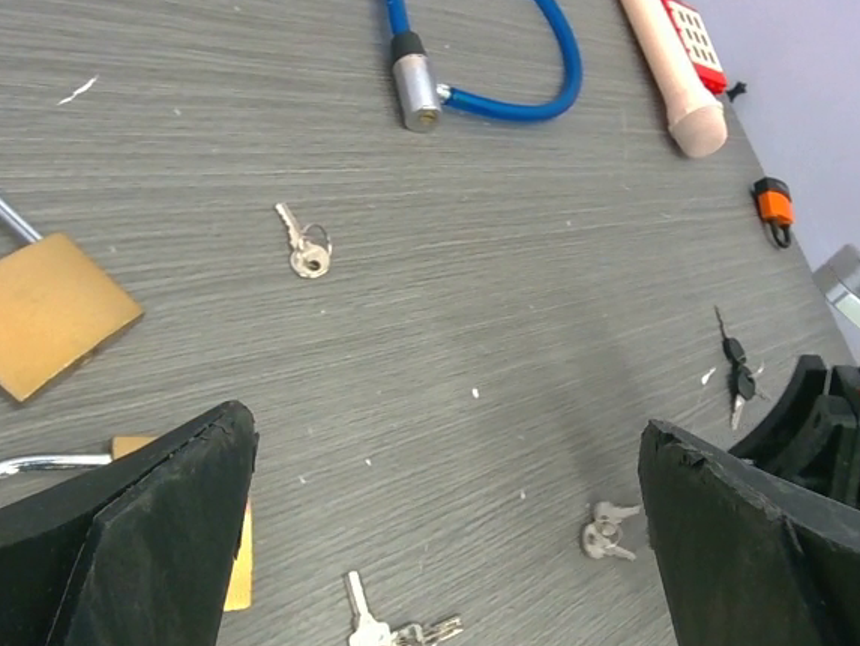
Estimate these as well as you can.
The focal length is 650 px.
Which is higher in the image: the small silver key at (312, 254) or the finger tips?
The small silver key at (312, 254)

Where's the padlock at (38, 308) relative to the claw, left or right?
Left

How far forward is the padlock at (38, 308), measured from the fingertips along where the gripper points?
About 8 cm

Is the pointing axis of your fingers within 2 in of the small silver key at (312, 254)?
No

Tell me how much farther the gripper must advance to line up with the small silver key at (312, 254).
About 17 cm

